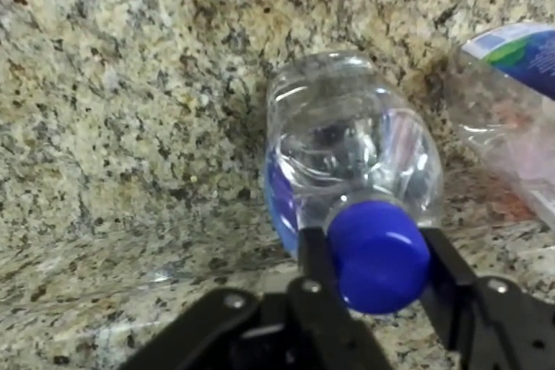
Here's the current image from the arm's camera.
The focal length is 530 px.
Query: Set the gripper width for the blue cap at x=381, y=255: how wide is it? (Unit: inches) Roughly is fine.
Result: about 1 inch
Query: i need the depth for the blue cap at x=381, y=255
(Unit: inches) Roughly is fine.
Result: about 6 inches
